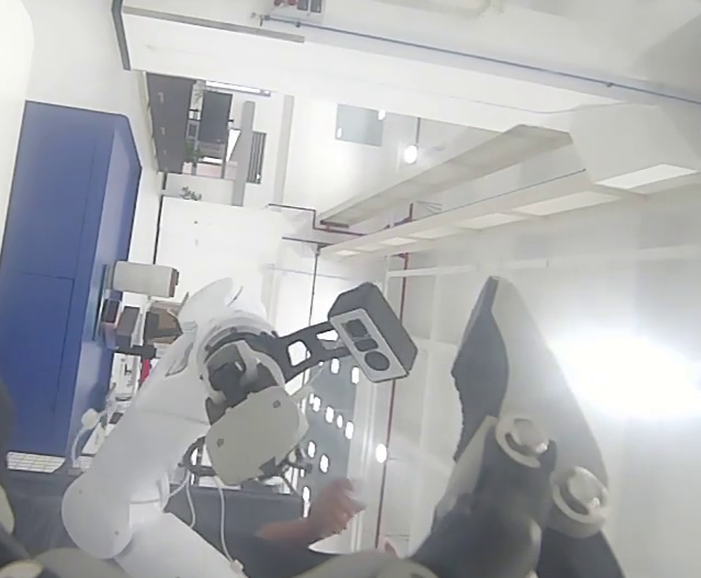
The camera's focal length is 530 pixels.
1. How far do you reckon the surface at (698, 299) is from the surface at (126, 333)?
About 5.7 m.
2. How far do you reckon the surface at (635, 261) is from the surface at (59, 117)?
About 6.3 m.
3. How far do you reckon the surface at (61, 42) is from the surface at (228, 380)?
About 3.4 m.
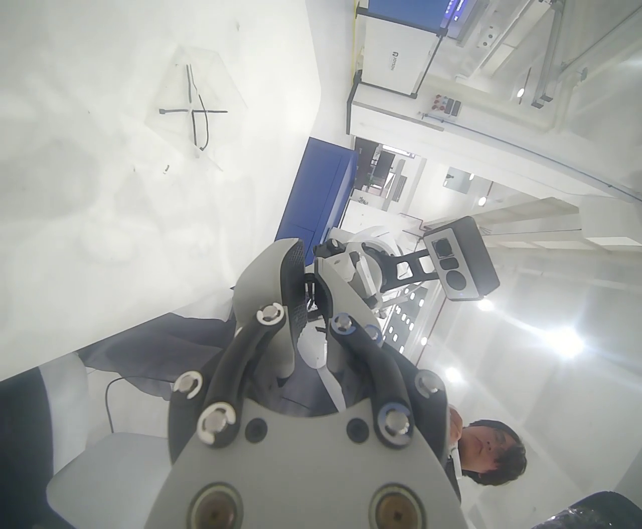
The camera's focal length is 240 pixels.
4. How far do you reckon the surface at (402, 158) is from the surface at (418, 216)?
About 1.7 m.
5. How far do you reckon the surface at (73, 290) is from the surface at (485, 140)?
About 5.1 m.
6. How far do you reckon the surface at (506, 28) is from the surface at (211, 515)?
About 6.4 m.
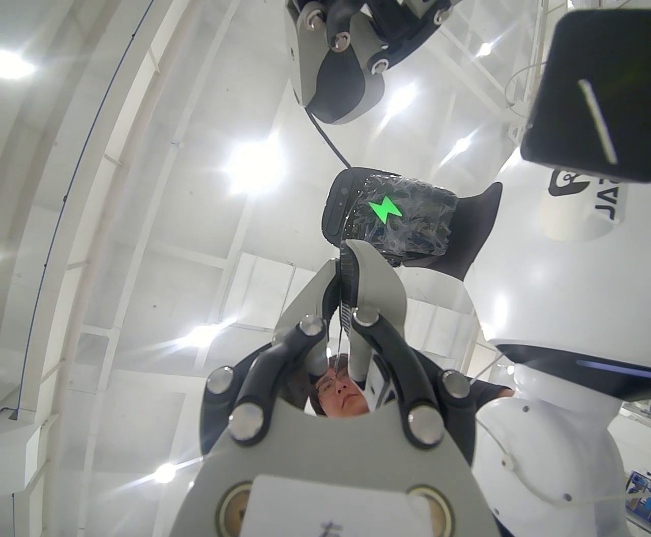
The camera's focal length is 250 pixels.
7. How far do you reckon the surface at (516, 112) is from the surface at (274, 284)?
About 5.6 m.
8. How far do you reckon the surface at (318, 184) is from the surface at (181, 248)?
About 2.5 m.
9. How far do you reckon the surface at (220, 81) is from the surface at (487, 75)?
About 4.8 m.
